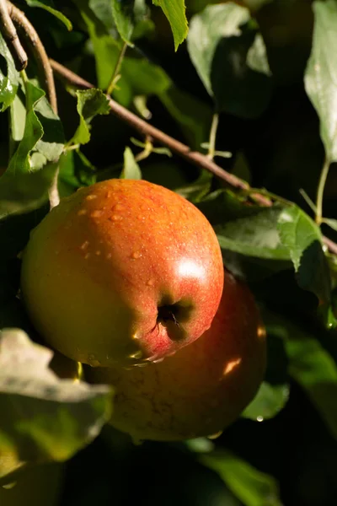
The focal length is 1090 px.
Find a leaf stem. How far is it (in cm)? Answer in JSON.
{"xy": [321, 191], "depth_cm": 47.5}
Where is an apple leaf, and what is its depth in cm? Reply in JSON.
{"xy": [231, 59], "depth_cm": 48.9}
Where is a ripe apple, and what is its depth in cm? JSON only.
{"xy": [122, 274], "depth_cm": 35.3}
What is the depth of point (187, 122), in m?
0.506
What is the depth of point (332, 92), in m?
0.486
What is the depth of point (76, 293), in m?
0.354
